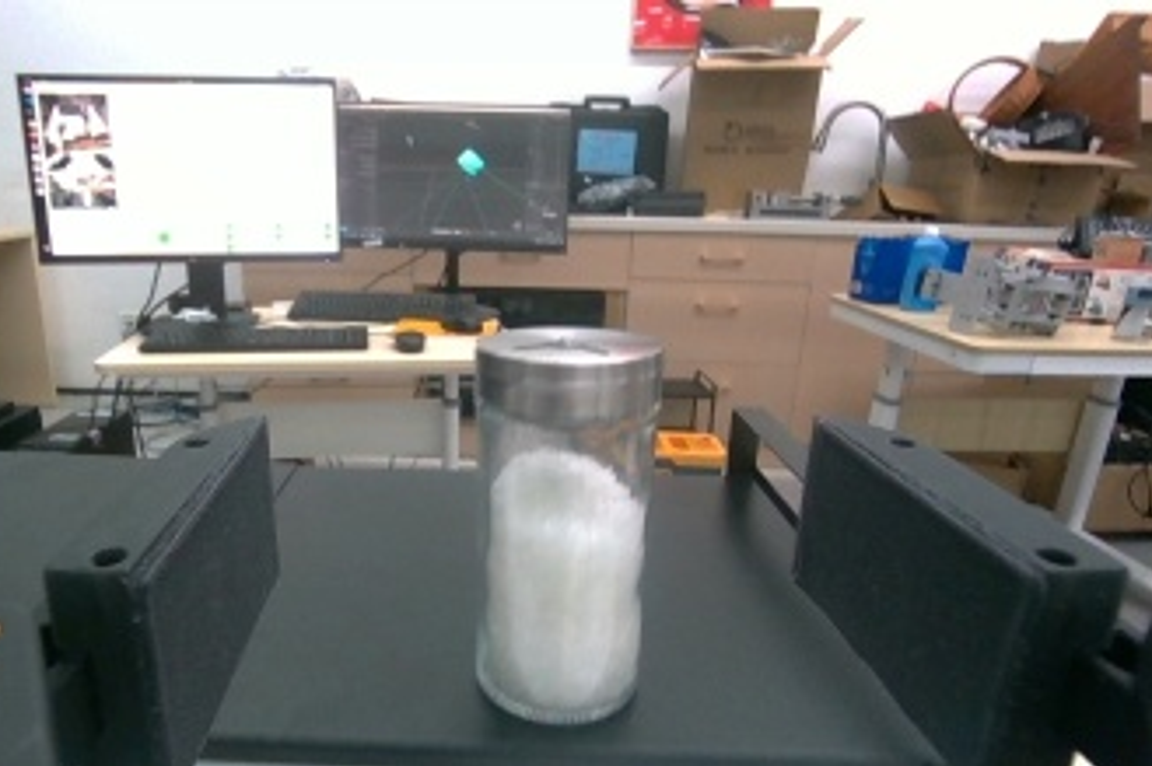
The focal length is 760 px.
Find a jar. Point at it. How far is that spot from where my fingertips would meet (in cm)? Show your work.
Where the fingertips would meet: pixel (524, 463), depth ~ 11.2 cm
Jar: pixel (565, 379), depth ~ 19.3 cm
Ahead = object depth - fingertip depth = 19.3 - 11.2 = 8.1 cm
Right of the fingertips ~ 1.7 cm
Down from the fingertips ~ -1.6 cm
Total distance = sqrt(ahead**2 + right**2 + down**2) = sqrt(8.1**2 + 1.7**2 + (-1.6)**2) = 8.4 cm
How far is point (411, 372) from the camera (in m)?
1.460
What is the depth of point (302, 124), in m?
1.579
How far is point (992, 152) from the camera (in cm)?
222.2
